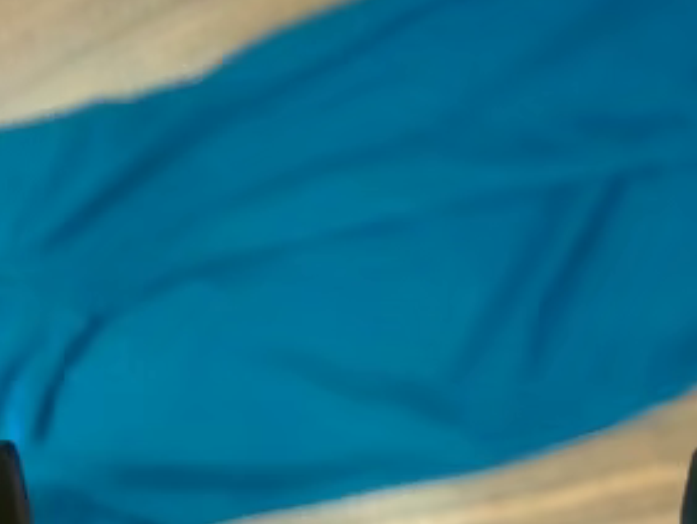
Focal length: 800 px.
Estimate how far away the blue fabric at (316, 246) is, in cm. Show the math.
Real span ≈ 29.9 cm
Opposite edges: (241, 55), (408, 481)
Span in the image = √((408 - 241)² + (481 - 55)²) = 458 px
Depth = focal length × real span / span in the image = 800 × 29.9 / 458 = 52.2 cm
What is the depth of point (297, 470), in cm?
50.6
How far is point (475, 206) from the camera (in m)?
0.48
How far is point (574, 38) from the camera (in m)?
0.47
